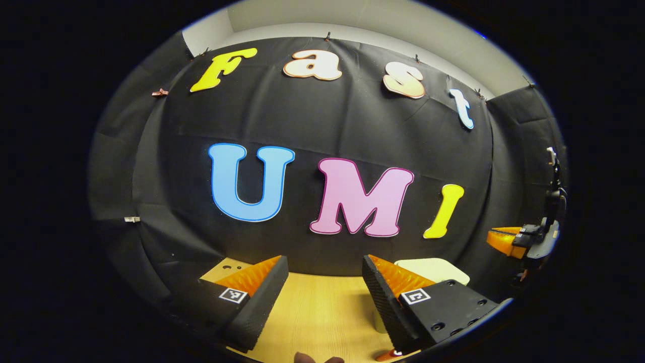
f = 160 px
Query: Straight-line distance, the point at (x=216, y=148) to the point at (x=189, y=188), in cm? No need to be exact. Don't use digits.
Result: Twenty-three centimetres.
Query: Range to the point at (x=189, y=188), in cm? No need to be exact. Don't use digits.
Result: Forty-nine centimetres.
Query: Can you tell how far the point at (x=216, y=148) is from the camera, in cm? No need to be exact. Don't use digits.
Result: Forty-eight centimetres.
